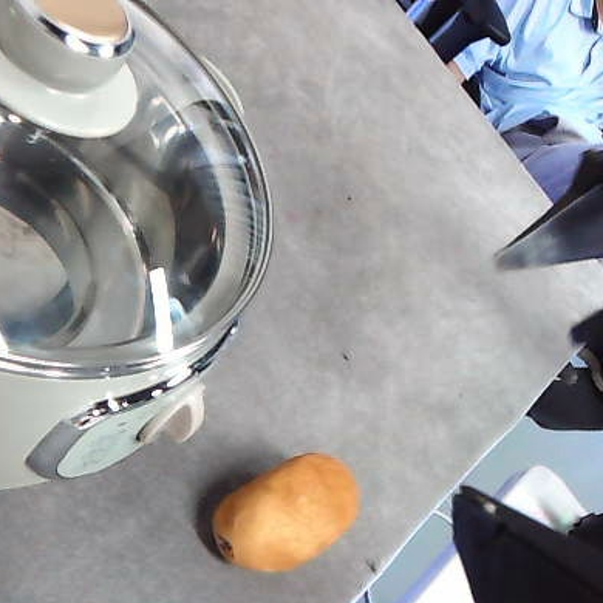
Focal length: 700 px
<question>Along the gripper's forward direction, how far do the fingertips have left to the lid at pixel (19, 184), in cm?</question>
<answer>Approx. 30.0 cm</answer>
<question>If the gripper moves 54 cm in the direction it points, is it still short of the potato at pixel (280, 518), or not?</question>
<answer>No</answer>
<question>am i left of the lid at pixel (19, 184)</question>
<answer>No</answer>
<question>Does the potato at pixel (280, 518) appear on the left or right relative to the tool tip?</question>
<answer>Right</answer>
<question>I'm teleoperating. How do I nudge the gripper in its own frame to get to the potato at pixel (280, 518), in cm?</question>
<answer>Right: 3.5 cm, down: 14.3 cm, forward: 22.5 cm</answer>
